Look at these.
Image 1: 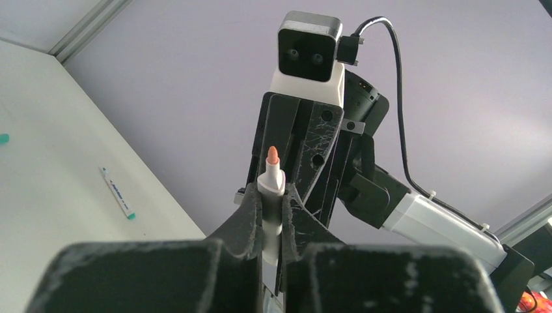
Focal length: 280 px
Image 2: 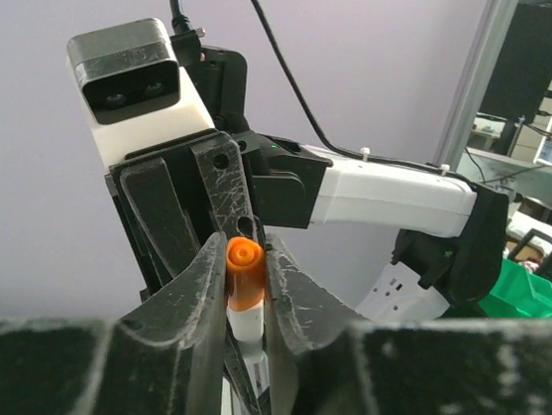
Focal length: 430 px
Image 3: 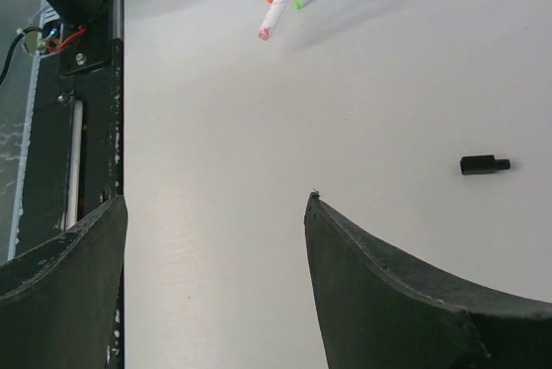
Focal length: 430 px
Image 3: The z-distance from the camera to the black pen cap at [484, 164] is 13 inches.
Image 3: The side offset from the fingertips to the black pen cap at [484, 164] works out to 8 inches right.
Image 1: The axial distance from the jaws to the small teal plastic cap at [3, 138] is 7 inches.
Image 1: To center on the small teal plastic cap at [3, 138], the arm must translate left.
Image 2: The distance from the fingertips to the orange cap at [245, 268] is 1 inch.
